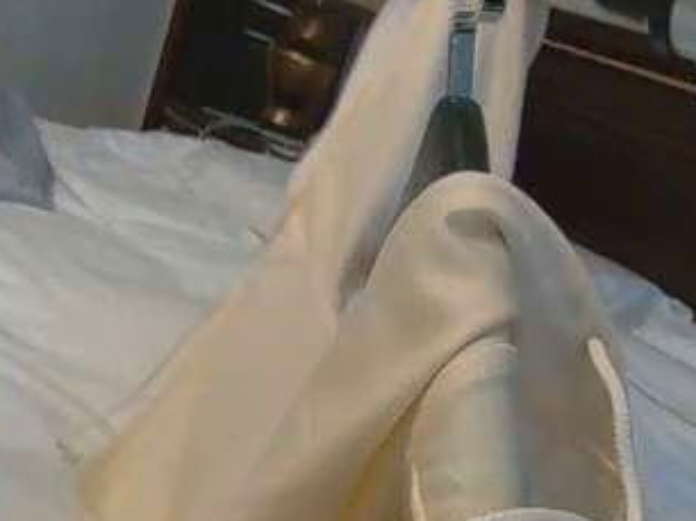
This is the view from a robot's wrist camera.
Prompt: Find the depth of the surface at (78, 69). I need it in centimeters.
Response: I'd say 376.8 centimeters.

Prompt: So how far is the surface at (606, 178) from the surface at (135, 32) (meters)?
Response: ~2.336 meters

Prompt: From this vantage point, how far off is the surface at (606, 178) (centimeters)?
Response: Roughly 218.6 centimeters.

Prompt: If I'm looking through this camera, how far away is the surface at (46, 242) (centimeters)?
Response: Its depth is about 103.0 centimeters.

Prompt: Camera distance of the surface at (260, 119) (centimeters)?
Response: That's 291.7 centimeters.

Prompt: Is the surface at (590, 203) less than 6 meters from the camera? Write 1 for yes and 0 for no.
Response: 1

